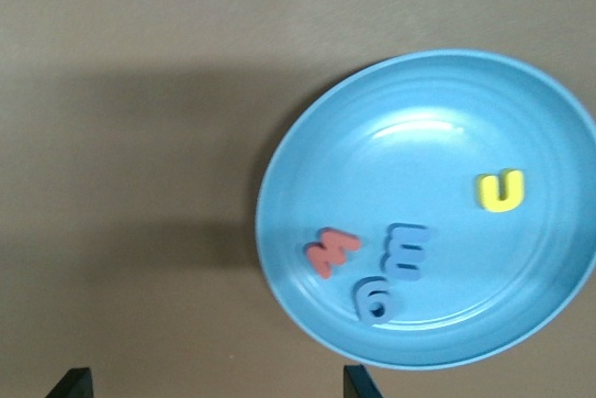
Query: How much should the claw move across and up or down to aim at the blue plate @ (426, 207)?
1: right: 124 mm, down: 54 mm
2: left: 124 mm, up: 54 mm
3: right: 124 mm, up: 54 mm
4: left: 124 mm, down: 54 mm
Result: 3
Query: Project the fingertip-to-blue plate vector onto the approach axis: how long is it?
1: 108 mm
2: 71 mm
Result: 1
